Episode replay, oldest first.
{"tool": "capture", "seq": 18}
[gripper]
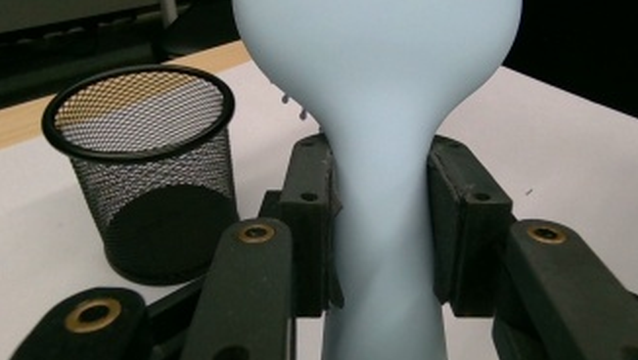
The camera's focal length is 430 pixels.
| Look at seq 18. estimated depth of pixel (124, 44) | 191.6 cm |
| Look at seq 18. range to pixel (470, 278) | 8.4 cm |
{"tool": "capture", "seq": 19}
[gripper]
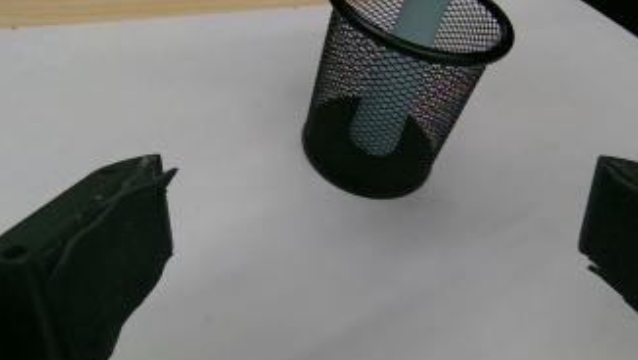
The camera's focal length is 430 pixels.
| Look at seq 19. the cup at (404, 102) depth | 19.0 cm |
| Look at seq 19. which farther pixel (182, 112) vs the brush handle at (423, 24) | pixel (182, 112) |
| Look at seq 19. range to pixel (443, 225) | 23.8 cm |
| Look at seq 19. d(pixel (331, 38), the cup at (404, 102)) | 4.6 cm |
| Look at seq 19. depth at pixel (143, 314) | 18.0 cm |
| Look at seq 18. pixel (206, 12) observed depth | 114.3 cm |
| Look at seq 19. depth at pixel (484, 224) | 24.5 cm |
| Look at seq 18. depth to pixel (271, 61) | 10.3 cm |
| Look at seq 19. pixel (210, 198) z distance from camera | 22.3 cm |
